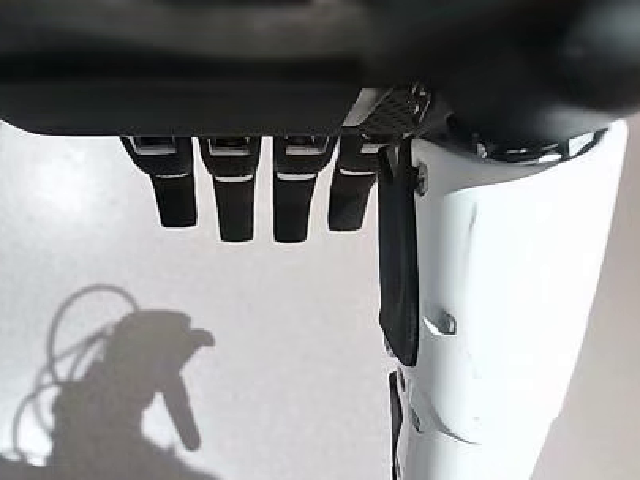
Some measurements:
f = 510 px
I want to know how far the spot at pixel (346, 258) is from the camera.
In this image, the depth of the spot at pixel (346, 258) is roughly 70.7 centimeters.
depth of the spot at pixel (114, 318)
The camera's distance to the spot at pixel (114, 318) comes out to 57.1 centimeters.
Let me know the depth of the spot at pixel (125, 428).
Measured from the camera, the spot at pixel (125, 428) is 53.6 centimeters away.
The spot at pixel (136, 215) — depth?
Measured from the camera, the spot at pixel (136, 215) is 62.3 centimeters away.
Is the spot at pixel (250, 412) more distant from the camera than 30 centimeters?
yes
the depth at the spot at pixel (280, 307)?
By my estimate, the spot at pixel (280, 307) is 64.8 centimeters from the camera.
